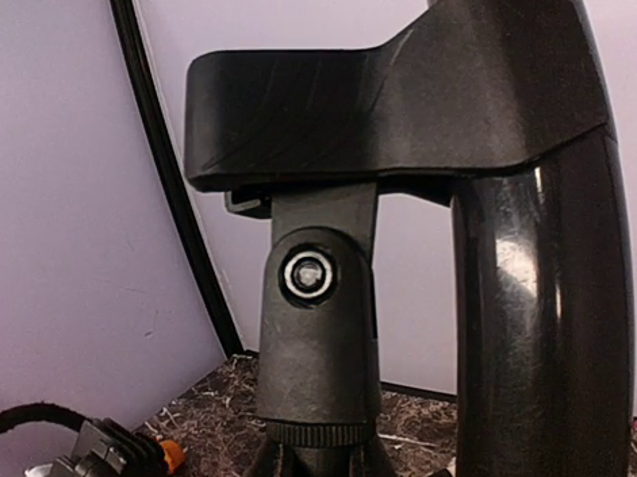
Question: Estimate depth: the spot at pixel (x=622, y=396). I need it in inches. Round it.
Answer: About 3 inches

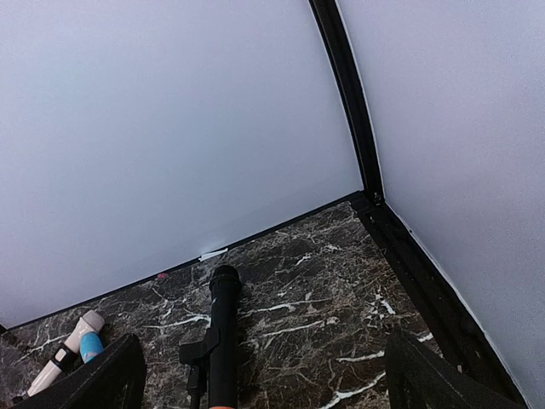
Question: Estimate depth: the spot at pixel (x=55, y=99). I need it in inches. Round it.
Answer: About 15 inches

